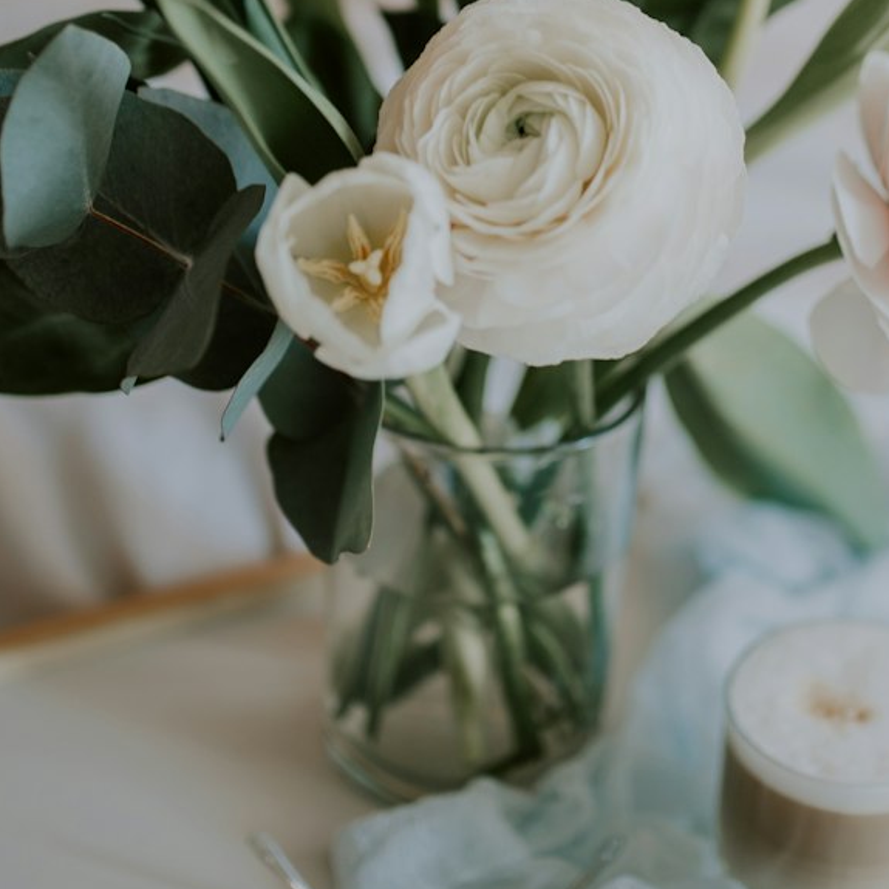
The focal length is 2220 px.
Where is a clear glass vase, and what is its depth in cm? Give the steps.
Position in the image: (481, 608)
Opposite edges: (379, 793), (639, 404)
Size in pixels = √((639 − 379)² + (793 − 404)²) = 468 px
True size ≈ 14.1 cm
Distance from the camera = focal length × true size / size in pixels = 2220 × 14.1 / 468 = 66.9 cm
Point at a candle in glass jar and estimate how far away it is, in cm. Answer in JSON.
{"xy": [849, 770], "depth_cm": 60.9}
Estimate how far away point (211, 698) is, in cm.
73.7
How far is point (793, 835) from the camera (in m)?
0.613
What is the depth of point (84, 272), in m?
0.550
